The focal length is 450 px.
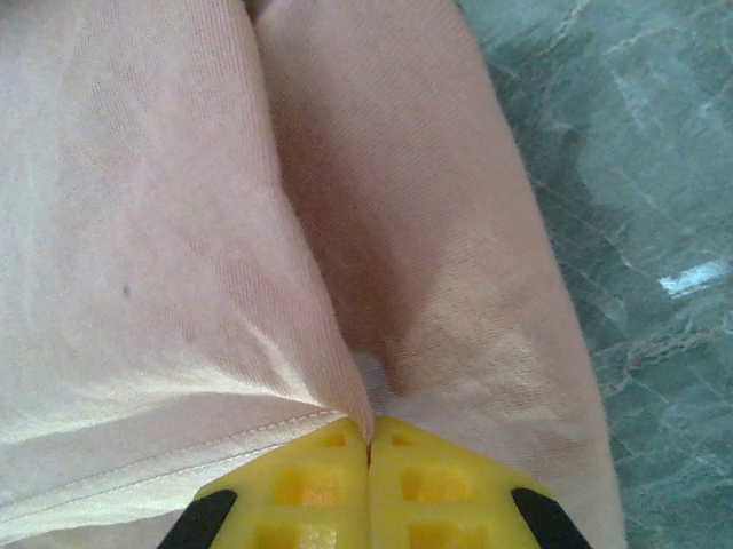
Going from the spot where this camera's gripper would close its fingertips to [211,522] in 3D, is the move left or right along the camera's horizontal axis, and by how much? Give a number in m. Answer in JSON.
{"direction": "left", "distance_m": 0.021}

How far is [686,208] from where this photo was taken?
0.087 meters

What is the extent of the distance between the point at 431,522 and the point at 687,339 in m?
0.073

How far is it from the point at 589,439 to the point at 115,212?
4.73 inches

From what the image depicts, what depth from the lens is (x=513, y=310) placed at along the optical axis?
8.8 centimetres

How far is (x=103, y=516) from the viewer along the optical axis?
14.5 centimetres

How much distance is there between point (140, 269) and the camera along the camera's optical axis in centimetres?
10.2

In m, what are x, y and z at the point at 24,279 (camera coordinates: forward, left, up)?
(0.124, 0.097, -0.002)

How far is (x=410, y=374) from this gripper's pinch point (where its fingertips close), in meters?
0.016

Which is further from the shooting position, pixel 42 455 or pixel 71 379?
pixel 42 455

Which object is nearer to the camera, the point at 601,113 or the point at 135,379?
the point at 601,113

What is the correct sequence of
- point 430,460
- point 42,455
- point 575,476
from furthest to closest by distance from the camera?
point 42,455 → point 575,476 → point 430,460

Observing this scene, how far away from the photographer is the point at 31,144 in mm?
115

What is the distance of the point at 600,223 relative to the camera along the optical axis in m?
0.092

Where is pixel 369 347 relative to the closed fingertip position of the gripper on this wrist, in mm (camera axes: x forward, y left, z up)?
(9, 1, 18)

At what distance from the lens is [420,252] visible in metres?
0.090

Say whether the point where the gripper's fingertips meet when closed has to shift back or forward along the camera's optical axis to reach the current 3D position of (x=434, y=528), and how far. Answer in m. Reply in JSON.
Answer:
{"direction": "back", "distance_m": 0.035}

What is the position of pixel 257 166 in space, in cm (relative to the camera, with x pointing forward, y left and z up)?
(8.7, 2.2, 2.0)

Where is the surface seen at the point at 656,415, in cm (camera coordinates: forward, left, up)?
(10.2, -6.6, -3.4)

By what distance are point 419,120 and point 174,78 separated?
52 mm

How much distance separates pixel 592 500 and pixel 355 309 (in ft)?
0.228

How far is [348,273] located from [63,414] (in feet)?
0.309

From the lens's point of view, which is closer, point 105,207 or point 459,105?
point 459,105

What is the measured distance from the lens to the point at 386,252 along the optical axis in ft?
0.305

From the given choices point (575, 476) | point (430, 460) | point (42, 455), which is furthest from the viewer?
point (42, 455)

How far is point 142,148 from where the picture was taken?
10.0 cm
